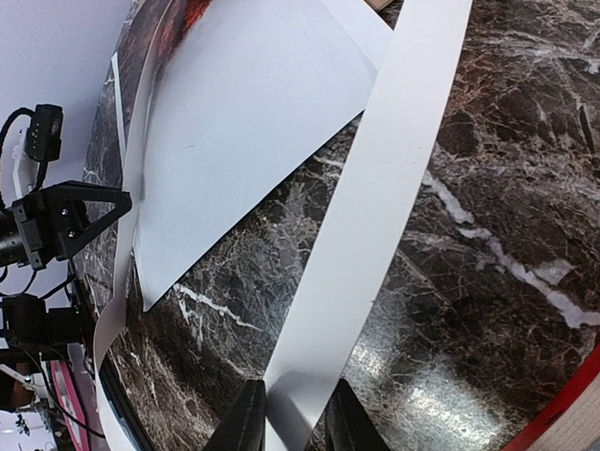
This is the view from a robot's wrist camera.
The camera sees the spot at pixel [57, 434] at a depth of 89.6in.
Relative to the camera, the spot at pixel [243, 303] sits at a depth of 7.2in.
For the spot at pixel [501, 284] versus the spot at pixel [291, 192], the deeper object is the spot at pixel [291, 192].
